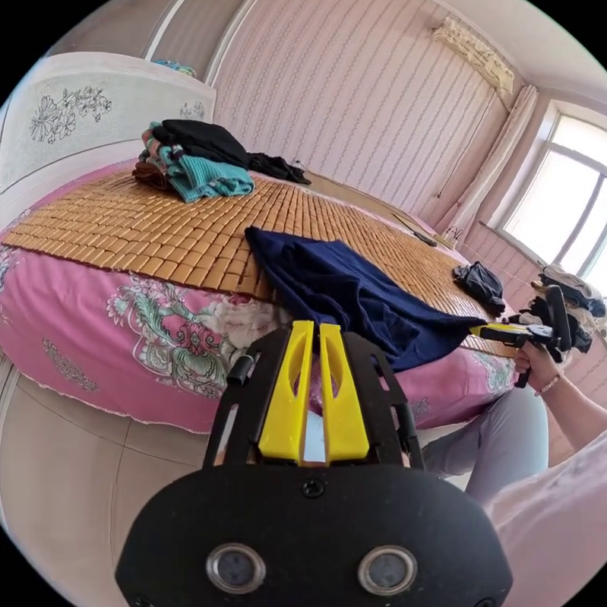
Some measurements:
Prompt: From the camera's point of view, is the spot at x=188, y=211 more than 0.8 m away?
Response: no

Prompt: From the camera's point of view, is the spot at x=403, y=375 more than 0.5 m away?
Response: no

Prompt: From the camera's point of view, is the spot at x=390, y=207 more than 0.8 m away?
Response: yes

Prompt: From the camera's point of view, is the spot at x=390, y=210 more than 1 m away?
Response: yes

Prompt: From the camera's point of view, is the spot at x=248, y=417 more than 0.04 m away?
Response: yes

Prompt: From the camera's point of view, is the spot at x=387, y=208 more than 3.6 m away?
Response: no

